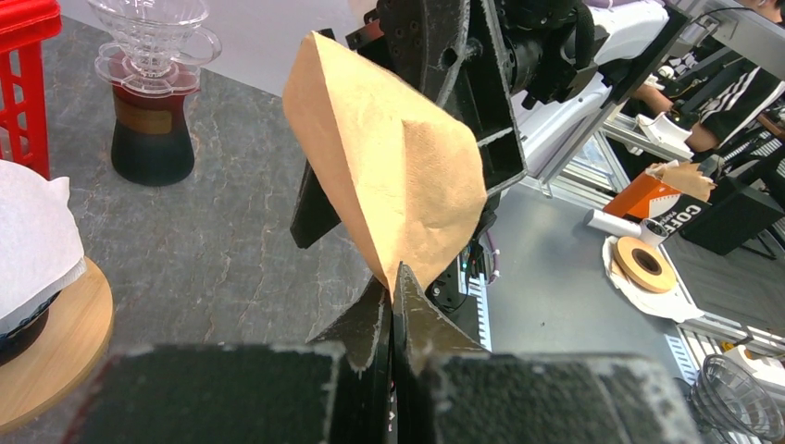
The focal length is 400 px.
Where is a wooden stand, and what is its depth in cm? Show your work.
Location: (47, 370)
Edge pixels: (36, 339), (84, 378)
Size in pixels = √((84 - 36)² + (378 - 339)²) = 62 px
Real size ≈ 3.3 cm
Depth = focal length · real size / size in pixels = 400 · 3.3 / 62 = 21.3 cm
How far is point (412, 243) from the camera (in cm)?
12.8
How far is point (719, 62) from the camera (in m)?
1.110
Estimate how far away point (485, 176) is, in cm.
19.6
